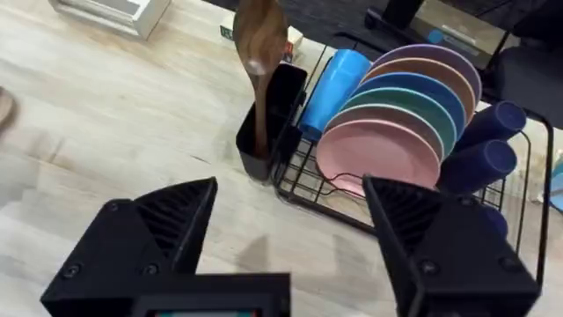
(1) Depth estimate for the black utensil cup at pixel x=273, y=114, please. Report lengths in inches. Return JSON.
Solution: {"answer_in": 20.3}
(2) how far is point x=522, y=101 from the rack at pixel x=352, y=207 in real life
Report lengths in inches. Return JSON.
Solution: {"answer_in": 40.8}
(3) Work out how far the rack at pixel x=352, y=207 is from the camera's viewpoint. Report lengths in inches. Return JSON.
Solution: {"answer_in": 21.1}
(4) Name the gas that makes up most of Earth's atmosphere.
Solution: Nitrogen
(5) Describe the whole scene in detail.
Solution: A black wire dish rack stands on a light wooden surface, holding a row of colorful plates along with light blue and dark blue cups. A black utensil holder with a wooden spoon in it is attached to the side of the rack. Two black gripper fingers reach in from the bottom of the view.
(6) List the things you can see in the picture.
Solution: A dish rack, colorful plates, blue cups, a black utensil holder, a wooden spoon and black gripper fingers are in view.
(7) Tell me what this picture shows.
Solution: The picture shows a black gripper above a light wooden surface, facing a dish rack filled with colorful plates and blue cups.
